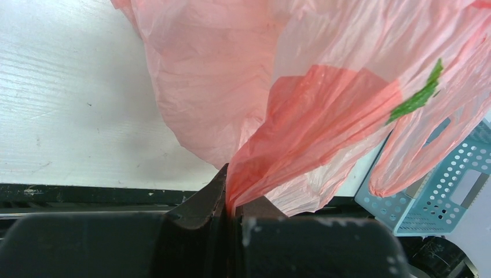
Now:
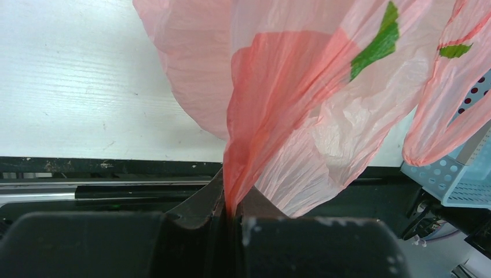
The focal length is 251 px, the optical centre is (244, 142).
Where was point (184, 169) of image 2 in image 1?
[138, 197]
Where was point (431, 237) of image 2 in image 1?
hidden
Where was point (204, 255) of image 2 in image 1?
on the gripper
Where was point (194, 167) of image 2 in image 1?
[150, 194]
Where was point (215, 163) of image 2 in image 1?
[175, 191]
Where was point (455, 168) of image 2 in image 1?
[404, 200]
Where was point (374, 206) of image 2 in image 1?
hidden
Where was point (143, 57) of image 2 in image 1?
[105, 61]
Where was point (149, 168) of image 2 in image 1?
[94, 197]
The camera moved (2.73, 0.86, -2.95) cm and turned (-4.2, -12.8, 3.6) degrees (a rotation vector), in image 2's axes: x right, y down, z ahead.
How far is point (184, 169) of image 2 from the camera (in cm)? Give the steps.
In image 1: (138, 197)
Lens distortion: small
Corrected for the turn = (138, 197) rotated by (4.2, 12.8, -3.6) degrees = (203, 179)
Disparity in x = 203 - 184 = 19 px
Pixels from centre = 203 - 244 = -41 px
Depth = (focal length * move right - pixels from centre * move ahead) / disparity = (251 * 2.73 - (-41) * (-2.95)) / 19 = (685.23 - 120.95) / 19 = 564.28 / 19 = 29.7 cm
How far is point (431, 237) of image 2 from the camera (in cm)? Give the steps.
In image 1: hidden, so can't triangulate
Estimated depth ~ 56.7 cm
